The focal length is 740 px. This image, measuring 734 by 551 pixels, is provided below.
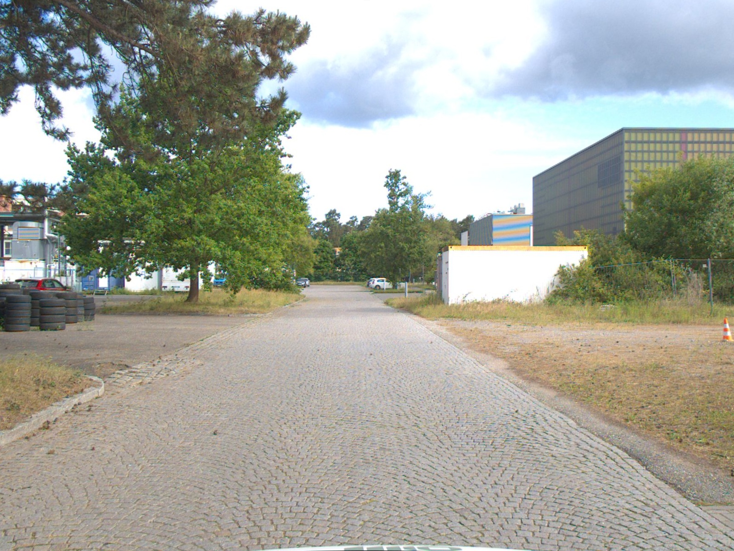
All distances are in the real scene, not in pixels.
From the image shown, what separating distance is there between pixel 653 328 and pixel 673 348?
648 centimetres

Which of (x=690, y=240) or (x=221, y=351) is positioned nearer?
(x=221, y=351)

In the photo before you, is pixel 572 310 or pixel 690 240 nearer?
pixel 572 310

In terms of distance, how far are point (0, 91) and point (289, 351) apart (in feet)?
24.9

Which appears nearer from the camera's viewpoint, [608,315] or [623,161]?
[608,315]

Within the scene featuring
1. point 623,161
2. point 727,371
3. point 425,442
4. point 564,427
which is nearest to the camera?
point 425,442

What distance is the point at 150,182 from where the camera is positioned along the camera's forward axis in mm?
30810

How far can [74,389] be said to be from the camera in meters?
9.37

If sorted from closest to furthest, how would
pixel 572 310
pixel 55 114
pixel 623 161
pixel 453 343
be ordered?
pixel 55 114 < pixel 453 343 < pixel 572 310 < pixel 623 161

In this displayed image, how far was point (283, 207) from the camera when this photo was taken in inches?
1285

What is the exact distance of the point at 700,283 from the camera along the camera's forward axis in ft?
105

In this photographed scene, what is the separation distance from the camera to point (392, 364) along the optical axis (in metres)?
13.2

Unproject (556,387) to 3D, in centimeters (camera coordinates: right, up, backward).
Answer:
(265, -150, -1042)

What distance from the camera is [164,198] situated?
2988cm

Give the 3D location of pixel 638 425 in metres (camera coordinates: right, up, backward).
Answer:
(2.83, -1.49, -7.74)

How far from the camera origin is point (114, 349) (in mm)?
15532

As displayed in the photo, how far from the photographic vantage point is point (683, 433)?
740 cm

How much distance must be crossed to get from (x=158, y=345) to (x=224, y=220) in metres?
14.6

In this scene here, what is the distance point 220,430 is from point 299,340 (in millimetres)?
10634

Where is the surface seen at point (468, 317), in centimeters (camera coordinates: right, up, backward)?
(369, -148, -2712)

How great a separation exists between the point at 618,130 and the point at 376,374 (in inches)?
1587

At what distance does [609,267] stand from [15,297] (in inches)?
956

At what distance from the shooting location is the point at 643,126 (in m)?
46.5
